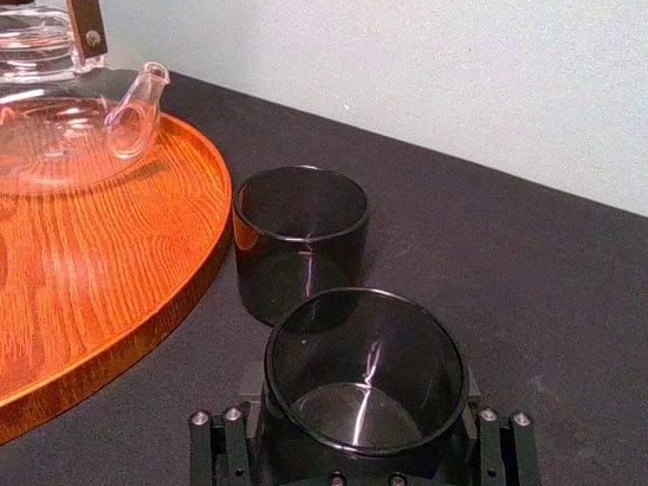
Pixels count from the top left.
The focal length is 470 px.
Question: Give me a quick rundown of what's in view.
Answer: A clear glass teapot sits on a round orange-brown wooden tray at the left, on a black surface against a pale wall. Two dark tinted glass cups are to the right of the tray, and the nearer one is between the black gripper's jaws.

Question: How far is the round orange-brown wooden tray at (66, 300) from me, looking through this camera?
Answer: roughly 23.8 centimetres

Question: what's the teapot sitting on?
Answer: The round wooden tray.

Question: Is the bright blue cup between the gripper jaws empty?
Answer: The cup between the jaws is dark, smoky black glass, not bright blue, and it looks empty.

